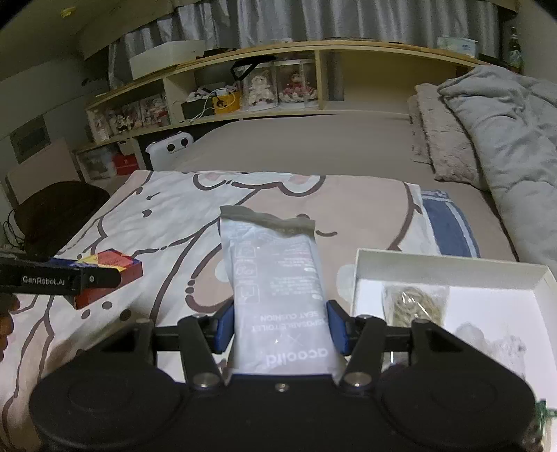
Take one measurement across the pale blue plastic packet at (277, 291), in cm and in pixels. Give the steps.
Real size ≈ 4.8 cm
Edges: (233, 295), (322, 288)
Apparent size = √((322 - 233)² + (295 - 288)²) = 89 px
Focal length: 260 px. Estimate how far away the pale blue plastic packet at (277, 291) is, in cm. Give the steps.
Depth = focal length × real size / apparent size = 260 × 4.8 / 89 = 14.0 cm
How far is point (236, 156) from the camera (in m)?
0.69
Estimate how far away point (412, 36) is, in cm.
78.9
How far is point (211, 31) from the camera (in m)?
1.02
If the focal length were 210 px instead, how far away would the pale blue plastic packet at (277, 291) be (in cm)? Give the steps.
Depth = focal length × real size / apparent size = 210 × 4.8 / 89 = 11.3 cm
